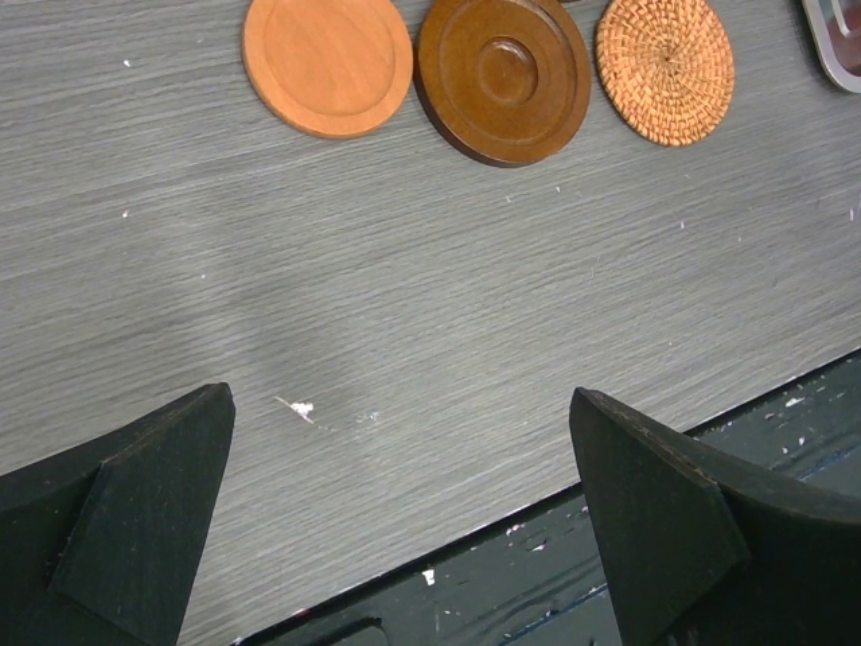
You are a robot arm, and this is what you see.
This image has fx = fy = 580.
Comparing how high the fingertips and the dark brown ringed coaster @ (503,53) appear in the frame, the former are lower.
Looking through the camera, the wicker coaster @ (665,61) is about 372 mm away.
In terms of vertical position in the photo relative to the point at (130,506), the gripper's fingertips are further up.
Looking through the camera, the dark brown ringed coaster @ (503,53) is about 334 mm away.
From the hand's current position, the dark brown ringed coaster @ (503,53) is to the right.
